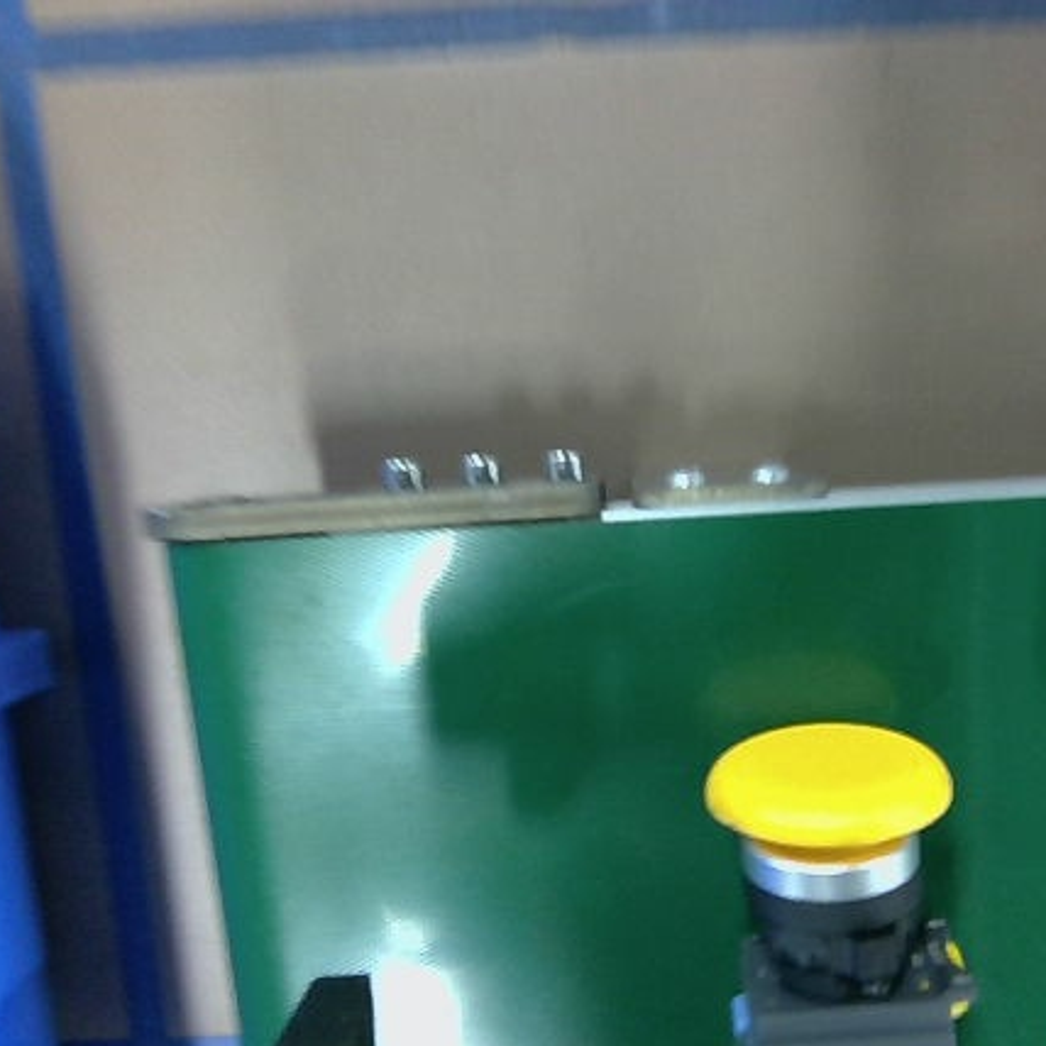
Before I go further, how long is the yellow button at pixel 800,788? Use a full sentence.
The length of the yellow button at pixel 800,788 is about 42 mm.
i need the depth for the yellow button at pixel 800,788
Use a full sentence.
The z-distance from the camera to the yellow button at pixel 800,788 is 191 mm.
